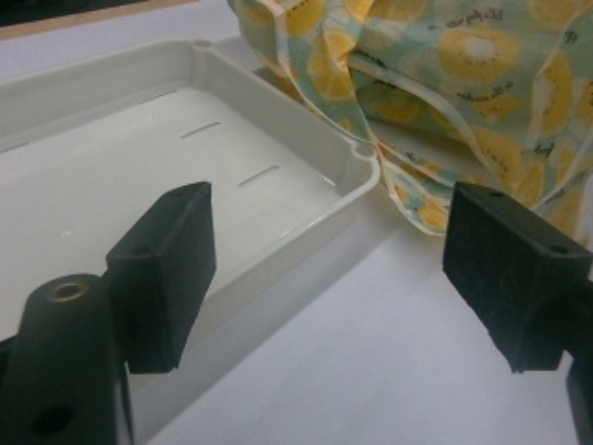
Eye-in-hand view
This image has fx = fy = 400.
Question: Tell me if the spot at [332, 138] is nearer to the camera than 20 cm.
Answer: No.

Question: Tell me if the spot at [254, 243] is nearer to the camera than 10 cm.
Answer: No.

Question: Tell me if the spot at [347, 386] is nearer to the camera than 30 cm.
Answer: Yes.

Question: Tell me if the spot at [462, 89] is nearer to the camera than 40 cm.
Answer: Yes.

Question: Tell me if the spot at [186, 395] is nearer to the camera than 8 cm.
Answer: No.

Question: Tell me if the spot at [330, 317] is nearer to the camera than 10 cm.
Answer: No.

